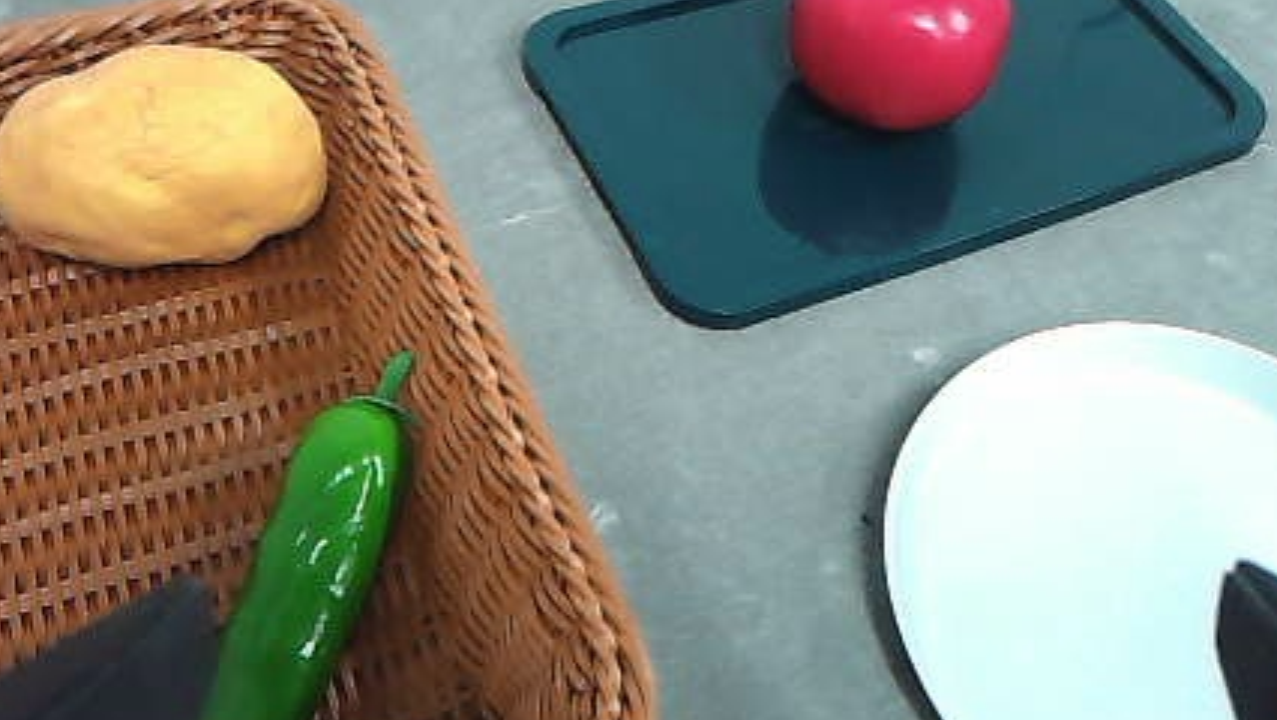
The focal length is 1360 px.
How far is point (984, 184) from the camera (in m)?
0.51
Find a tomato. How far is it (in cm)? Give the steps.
Pixel: (900, 7)
Endpoints: (792, 13), (1011, 13)
Apparent span = 1011 - 792 = 219 px
Real span ≈ 7.9 cm
Depth = focal length * real span / apparent span = 1360 * 7.9 / 219 = 49.1 cm
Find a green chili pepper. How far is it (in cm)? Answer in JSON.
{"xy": [316, 565], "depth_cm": 34.4}
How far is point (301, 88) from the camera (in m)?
0.44
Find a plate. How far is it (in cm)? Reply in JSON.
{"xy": [1080, 487], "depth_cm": 42.7}
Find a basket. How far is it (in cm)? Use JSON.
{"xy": [1, 436], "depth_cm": 39.1}
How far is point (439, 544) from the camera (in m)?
0.37
